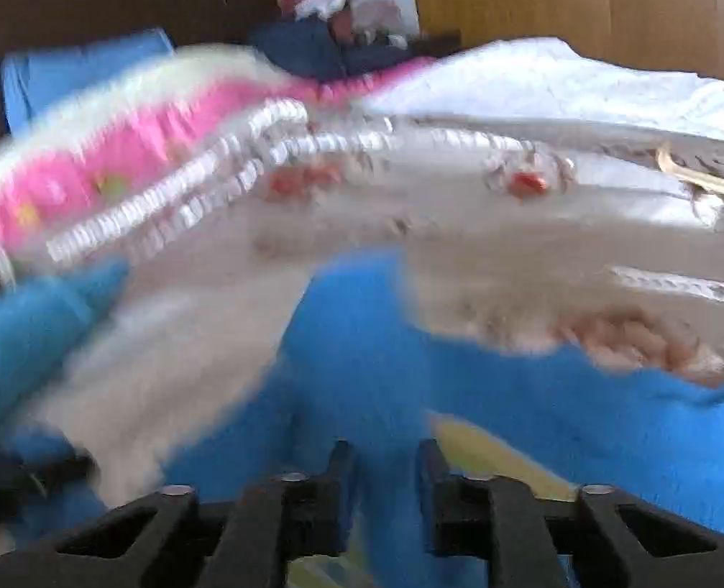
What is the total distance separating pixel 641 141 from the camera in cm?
52.8

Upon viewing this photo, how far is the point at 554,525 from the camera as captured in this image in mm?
80

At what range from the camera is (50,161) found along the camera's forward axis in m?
0.67

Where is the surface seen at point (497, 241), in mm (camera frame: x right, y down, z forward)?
(112, -44, 433)

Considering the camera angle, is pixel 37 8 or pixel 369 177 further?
pixel 37 8

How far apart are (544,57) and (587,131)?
0.40m

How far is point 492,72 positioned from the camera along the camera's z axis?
2.823 ft

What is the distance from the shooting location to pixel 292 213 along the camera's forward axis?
0.56 m

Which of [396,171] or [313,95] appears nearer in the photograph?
[396,171]

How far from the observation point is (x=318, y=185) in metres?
0.60

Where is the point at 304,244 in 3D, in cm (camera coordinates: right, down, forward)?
(-5.2, -4.5, 48.2)

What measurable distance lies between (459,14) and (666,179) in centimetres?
187.1

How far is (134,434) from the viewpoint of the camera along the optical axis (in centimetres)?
30.2

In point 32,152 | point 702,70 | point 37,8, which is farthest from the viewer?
point 702,70

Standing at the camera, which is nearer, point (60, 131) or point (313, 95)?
point (60, 131)

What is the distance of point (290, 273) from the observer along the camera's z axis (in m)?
0.41

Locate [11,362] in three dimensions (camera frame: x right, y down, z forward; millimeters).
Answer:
(-261, 47, 335)

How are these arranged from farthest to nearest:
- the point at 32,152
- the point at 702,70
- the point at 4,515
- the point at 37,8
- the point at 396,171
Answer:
the point at 702,70, the point at 37,8, the point at 32,152, the point at 396,171, the point at 4,515

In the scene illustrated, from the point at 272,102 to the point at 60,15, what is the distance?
20.67 inches

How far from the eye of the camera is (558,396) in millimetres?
250

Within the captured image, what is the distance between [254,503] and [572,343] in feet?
0.85

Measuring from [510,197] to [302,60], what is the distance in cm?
70.5

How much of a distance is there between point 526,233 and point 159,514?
41.3 centimetres
